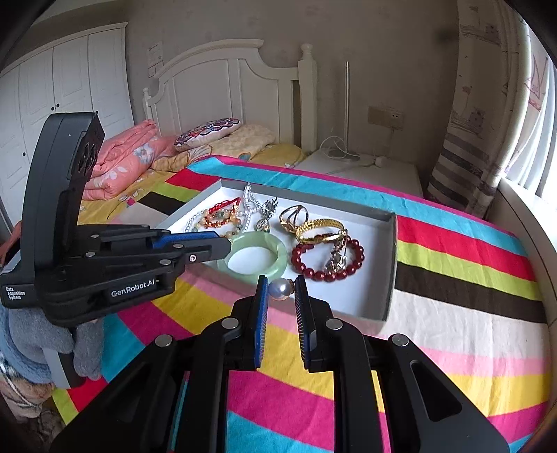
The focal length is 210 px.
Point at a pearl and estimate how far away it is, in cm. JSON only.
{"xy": [279, 288], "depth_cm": 11.7}
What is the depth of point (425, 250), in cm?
23.8
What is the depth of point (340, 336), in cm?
6.9
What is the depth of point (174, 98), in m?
1.229
